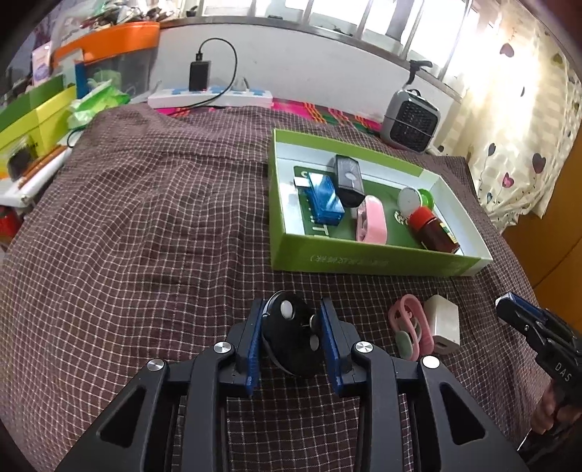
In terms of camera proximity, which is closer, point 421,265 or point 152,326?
point 152,326

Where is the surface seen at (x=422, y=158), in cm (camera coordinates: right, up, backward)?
(26.0, 17.5, -36.1)

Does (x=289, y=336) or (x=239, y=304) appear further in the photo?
(x=239, y=304)

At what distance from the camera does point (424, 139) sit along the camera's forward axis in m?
0.373

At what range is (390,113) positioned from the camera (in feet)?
1.182

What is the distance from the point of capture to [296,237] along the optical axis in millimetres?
118

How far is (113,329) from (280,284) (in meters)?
0.114

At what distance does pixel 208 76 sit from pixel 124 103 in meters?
0.194

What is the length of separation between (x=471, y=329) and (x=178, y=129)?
38.9cm

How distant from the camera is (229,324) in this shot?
4.71 inches

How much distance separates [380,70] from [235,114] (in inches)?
17.47

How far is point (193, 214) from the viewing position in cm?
16.6

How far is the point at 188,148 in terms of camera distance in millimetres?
204

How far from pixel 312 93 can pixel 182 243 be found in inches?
21.41

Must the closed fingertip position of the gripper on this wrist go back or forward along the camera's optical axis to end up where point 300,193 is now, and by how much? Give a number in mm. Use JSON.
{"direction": "forward", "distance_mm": 68}

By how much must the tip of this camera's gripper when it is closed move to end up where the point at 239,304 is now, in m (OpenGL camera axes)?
(-0.031, 0.000, -0.001)

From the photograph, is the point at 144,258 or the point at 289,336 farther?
the point at 144,258

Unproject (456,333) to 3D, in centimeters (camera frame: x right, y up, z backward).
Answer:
(12.6, -6.6, -12.7)

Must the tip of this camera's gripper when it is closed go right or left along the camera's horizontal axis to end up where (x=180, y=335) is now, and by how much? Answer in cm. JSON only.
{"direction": "left", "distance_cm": 6.1}

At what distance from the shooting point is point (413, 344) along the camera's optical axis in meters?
0.122

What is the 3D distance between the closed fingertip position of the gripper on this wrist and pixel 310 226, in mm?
70

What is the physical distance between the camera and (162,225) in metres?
0.147

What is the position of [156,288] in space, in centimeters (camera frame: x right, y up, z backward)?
(-8.4, -2.7, -12.2)

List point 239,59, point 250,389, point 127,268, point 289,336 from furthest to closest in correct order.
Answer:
point 239,59 > point 127,268 > point 289,336 > point 250,389

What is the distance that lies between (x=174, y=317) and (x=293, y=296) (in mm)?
71

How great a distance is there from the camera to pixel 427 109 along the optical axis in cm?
32.5

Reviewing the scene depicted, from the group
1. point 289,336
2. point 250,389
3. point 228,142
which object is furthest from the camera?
point 228,142
